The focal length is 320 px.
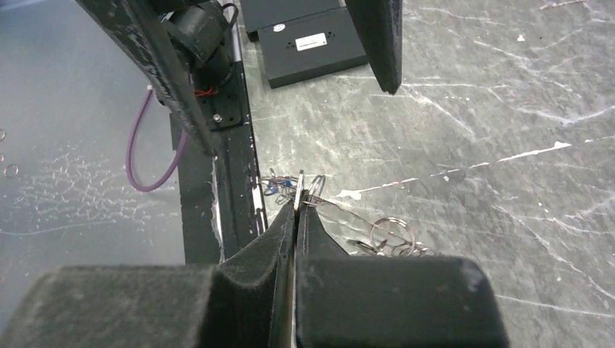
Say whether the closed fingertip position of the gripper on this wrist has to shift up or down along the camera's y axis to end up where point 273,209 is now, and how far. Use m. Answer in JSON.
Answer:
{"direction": "down", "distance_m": 0.033}

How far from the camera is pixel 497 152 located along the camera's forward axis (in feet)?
1.424

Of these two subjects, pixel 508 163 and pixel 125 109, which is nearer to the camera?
pixel 508 163

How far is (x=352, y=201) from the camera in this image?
1.428ft

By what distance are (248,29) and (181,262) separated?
372 mm

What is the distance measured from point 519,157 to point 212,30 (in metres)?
0.443

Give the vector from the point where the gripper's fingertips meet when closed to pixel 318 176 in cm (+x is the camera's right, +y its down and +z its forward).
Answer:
(1.4, -1.3, 30.1)

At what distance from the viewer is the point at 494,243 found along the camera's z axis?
402mm

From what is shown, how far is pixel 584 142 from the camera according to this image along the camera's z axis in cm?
42.6

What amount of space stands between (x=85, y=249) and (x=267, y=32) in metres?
0.425

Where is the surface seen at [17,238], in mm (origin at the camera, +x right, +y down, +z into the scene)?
(-445, 99, 469)

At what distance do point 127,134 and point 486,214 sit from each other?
0.544m

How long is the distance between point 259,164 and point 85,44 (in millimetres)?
408

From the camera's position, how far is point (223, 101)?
0.491 meters

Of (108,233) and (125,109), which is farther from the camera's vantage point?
(125,109)

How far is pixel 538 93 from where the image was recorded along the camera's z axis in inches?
17.80

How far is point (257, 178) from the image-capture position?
0.458 meters

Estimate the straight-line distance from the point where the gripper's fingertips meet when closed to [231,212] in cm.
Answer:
31.8

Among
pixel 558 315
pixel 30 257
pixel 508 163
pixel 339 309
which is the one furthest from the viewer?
pixel 30 257

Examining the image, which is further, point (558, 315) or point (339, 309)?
point (558, 315)

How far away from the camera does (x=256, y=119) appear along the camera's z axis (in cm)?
48.7

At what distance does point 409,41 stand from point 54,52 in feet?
2.048

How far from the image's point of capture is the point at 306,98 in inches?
19.21

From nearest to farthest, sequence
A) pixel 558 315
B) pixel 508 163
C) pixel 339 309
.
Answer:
pixel 339 309, pixel 558 315, pixel 508 163

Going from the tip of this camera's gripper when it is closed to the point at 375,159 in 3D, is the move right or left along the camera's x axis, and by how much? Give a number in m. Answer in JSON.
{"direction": "right", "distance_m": 0.094}

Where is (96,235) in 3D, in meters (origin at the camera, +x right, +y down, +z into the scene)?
(-0.317, 0.093, 0.456)

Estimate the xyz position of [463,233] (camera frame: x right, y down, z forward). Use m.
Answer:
(0.196, 0.079, 0.409)
